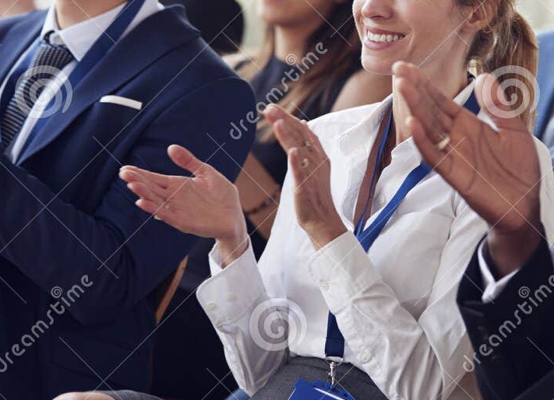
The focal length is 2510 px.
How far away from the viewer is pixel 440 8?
4366 mm

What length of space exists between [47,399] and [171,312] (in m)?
0.99

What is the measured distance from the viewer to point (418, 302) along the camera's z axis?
4008 millimetres

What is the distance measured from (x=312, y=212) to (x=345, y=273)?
0.37ft

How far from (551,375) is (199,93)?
4.92 feet

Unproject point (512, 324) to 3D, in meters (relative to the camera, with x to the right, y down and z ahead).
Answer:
(0.30, 0.16, 3.21)

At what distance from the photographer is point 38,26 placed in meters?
5.28

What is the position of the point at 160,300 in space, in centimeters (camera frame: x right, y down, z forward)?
(-22, 19, 471)

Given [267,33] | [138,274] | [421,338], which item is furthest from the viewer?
[267,33]

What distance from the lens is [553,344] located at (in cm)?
337

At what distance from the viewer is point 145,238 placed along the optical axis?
14.8 ft

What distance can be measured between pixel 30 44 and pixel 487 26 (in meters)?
1.14

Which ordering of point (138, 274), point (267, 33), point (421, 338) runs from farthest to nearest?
point (267, 33) → point (138, 274) → point (421, 338)

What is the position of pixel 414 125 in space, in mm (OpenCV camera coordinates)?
(165, -90, 3028)

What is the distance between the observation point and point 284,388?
4017 millimetres

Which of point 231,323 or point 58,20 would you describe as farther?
point 58,20

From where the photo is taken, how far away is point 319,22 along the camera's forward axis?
22.7 feet

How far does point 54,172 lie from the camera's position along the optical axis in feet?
15.3

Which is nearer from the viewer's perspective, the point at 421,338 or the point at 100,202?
the point at 421,338

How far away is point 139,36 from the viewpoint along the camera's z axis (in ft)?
16.0

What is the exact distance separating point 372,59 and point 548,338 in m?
1.11

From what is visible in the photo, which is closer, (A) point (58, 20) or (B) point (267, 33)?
(A) point (58, 20)

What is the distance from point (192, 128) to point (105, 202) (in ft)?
0.73
